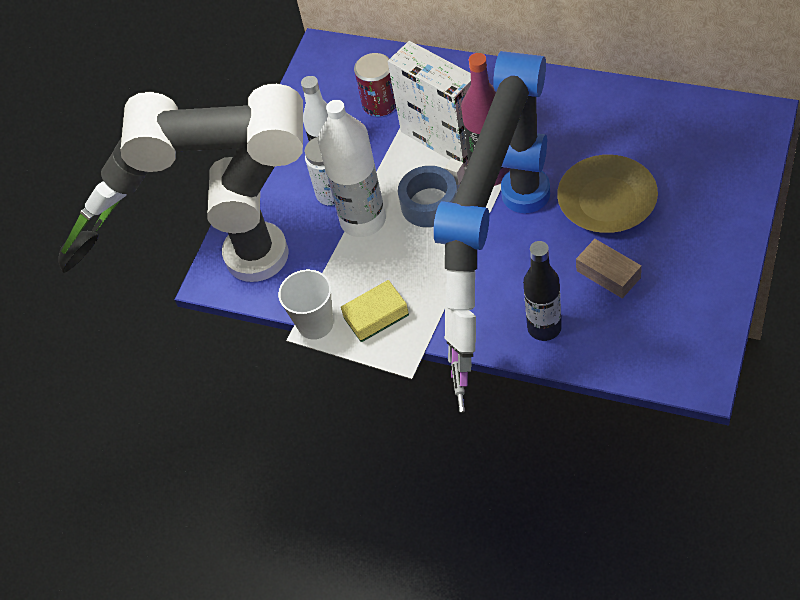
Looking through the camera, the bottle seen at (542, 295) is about 2.16 meters away.
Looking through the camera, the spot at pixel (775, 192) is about 2.39 meters away.
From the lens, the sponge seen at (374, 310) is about 2.31 meters away.
